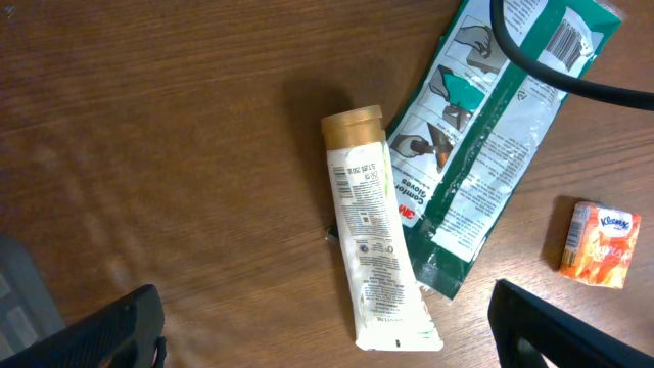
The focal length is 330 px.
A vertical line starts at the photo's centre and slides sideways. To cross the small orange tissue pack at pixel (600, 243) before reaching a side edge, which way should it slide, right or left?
Right
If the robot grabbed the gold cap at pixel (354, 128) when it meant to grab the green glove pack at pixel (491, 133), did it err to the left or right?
Left
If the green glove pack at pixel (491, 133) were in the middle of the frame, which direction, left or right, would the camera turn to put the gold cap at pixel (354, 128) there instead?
Left
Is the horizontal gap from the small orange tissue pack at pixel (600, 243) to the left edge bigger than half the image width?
Yes
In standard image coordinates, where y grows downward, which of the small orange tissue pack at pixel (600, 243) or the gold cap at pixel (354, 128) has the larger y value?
The small orange tissue pack
